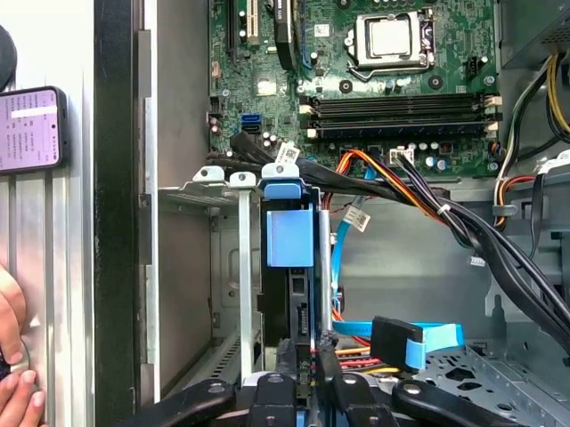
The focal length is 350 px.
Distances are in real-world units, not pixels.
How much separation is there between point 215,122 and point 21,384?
0.30 meters

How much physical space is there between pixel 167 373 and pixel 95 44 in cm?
17.7

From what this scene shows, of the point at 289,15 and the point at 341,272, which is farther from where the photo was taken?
the point at 341,272

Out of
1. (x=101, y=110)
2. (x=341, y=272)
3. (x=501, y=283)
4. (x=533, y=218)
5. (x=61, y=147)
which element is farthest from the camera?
(x=61, y=147)

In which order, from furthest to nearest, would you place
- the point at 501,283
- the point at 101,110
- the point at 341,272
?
the point at 341,272 → the point at 501,283 → the point at 101,110

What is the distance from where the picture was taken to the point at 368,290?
0.31m

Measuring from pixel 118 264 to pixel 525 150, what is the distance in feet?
1.06

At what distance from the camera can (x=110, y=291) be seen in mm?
153

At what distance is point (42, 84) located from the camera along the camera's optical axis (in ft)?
1.15

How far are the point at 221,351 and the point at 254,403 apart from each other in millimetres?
186

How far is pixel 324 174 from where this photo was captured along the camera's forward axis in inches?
9.32

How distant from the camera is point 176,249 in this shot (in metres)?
0.24

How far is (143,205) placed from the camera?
0.521 ft

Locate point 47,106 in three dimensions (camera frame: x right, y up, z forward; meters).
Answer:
(-0.229, 0.107, 0.335)

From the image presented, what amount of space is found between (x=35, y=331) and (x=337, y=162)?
33.4 centimetres

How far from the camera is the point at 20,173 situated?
349 mm

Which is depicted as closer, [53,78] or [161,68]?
[161,68]

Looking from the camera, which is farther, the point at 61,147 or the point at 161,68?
the point at 61,147

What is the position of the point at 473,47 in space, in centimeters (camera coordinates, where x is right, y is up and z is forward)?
(16.0, 14.4, 29.6)

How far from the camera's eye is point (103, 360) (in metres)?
0.15

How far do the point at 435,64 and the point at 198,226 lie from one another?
242 mm

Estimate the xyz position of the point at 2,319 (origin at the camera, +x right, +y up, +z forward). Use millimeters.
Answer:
(-257, -93, 316)

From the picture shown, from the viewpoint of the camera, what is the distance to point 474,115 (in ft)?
0.94
